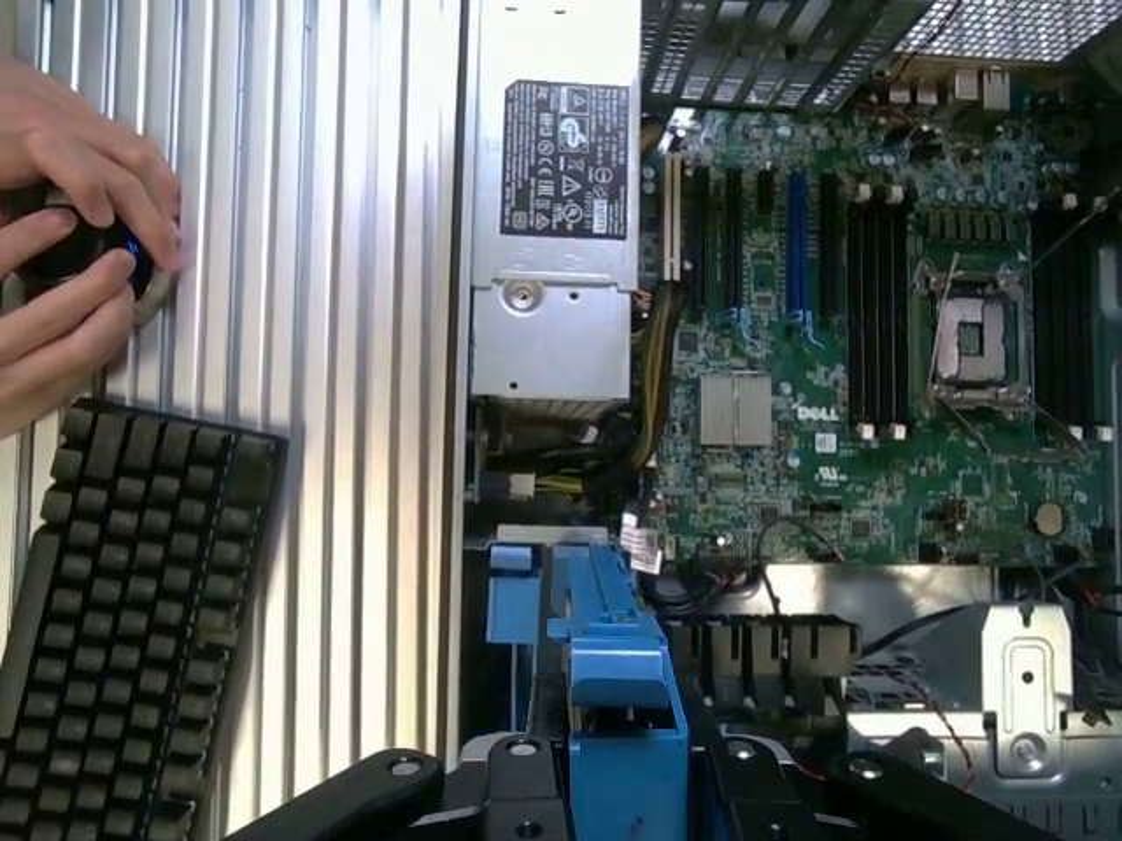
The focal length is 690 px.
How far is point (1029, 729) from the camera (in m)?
0.340
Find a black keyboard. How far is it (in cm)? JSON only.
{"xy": [158, 503], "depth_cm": 38.7}
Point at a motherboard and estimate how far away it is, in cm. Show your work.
Pixel: (889, 367)
Edges: (876, 112), (880, 563)
Apparent size = √((880 - 876)² + (563 - 112)²) = 451 px
True size ≈ 28.4 cm
Distance = focal length × true size / apparent size = 690 × 28.4 / 451 = 43.5 cm
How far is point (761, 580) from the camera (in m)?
0.426
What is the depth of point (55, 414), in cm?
41.3
